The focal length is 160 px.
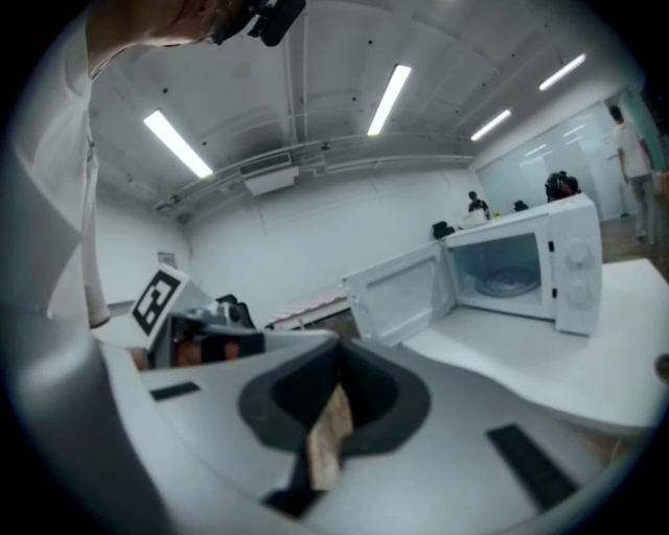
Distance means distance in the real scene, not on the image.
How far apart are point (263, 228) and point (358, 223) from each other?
1973 millimetres

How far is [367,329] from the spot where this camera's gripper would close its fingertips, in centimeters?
34.2

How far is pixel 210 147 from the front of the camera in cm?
185.9

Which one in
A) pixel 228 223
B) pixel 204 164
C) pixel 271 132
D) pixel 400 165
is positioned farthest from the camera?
pixel 400 165

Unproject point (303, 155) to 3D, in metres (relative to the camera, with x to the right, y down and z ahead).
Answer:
(-0.664, -2.114, 2.689)

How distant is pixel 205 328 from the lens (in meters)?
0.102

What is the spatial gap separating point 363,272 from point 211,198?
4138mm

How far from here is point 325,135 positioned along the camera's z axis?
284.6 cm

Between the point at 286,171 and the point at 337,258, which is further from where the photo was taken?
the point at 337,258

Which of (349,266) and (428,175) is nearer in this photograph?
(349,266)

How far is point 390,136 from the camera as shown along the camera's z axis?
315.6 cm

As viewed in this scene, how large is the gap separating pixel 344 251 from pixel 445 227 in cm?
216.8

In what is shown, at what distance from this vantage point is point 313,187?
322.6 centimetres

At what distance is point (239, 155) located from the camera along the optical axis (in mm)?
2363

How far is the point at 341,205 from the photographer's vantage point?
10.751 ft

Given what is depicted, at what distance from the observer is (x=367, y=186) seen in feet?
11.133

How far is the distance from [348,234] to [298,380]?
3.260 metres

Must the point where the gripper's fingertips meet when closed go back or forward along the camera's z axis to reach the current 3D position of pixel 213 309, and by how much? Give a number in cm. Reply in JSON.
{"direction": "forward", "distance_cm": 3.1}

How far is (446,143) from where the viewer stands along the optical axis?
3536mm

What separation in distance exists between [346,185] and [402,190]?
1.413 meters

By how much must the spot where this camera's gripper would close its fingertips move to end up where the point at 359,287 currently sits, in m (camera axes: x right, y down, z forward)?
(0.064, 0.012, 0.306)

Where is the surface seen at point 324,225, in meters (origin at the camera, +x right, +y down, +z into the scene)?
(-0.271, -0.793, 3.200)

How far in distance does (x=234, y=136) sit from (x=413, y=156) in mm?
3632

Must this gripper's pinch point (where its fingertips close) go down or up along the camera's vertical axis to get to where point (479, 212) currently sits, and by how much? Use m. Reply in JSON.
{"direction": "up", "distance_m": 0.213}

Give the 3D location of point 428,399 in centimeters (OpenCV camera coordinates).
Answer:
(3.7, 5.6, 4.7)

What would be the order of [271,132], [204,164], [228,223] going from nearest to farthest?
[204,164] → [271,132] → [228,223]
